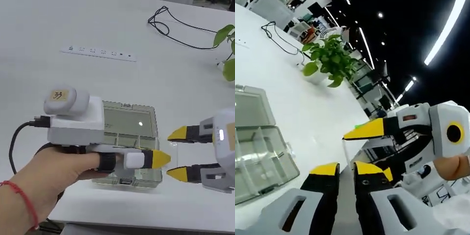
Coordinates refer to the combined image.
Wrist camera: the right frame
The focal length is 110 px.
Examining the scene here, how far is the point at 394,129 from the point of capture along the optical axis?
13.0cm

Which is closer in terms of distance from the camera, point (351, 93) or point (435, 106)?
point (435, 106)

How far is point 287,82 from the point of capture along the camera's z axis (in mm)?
399

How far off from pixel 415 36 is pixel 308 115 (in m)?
3.580

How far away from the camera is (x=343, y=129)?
2.086ft

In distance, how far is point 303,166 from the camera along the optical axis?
0.258 meters

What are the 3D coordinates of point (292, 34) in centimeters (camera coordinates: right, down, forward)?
(-141.8, -199.9, 187.9)

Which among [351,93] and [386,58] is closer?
[351,93]

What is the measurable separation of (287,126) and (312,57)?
1.384ft

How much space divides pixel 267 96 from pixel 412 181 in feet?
7.139

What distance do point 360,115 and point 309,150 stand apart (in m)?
1.029

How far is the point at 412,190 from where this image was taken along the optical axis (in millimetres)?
1382

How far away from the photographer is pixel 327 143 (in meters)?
0.423

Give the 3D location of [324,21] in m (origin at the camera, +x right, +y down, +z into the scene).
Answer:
(-1.173, -4.197, 3.496)

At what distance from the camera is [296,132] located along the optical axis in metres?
0.311

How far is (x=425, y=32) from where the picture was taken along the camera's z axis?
182.6 centimetres

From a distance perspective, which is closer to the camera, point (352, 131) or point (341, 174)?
point (352, 131)
